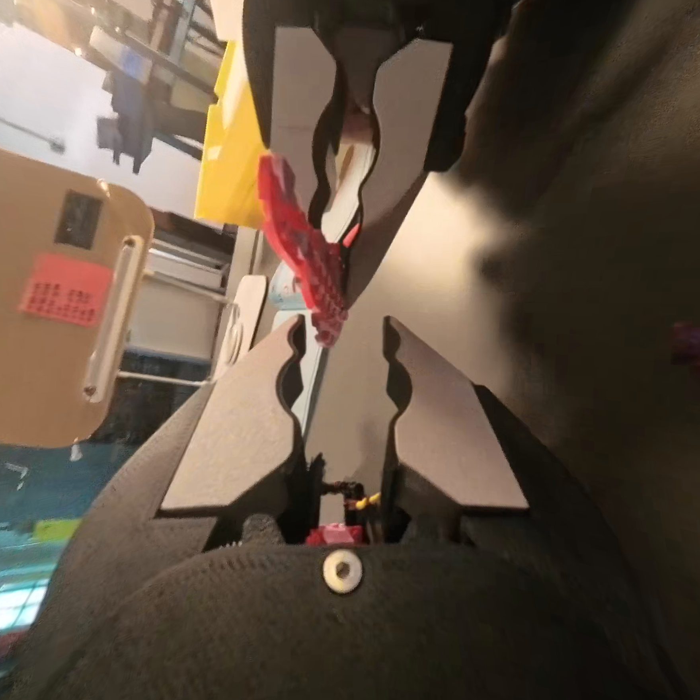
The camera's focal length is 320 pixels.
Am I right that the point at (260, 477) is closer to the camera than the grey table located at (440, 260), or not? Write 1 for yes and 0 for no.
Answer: 1
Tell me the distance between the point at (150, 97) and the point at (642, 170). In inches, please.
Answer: 98.3 in
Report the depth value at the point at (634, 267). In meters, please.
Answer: 0.110 m
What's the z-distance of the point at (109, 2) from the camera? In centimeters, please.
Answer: 396.7 cm
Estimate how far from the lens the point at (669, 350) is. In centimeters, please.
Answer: 9.9 cm
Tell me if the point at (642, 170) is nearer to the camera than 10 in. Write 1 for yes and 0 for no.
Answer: 1
